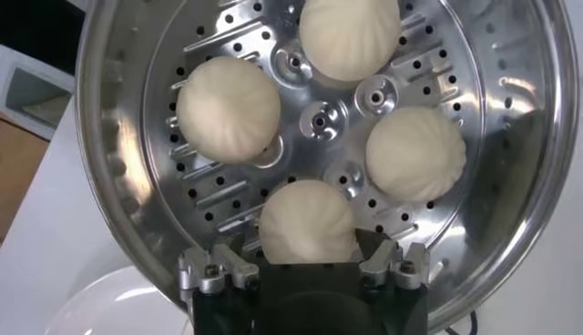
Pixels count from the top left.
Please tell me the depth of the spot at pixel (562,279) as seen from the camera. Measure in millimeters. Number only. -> 429
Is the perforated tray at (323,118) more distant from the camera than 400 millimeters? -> no
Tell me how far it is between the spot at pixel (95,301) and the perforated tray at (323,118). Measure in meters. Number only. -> 0.360
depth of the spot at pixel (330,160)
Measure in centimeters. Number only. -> 25.0
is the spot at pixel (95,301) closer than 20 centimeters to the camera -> no
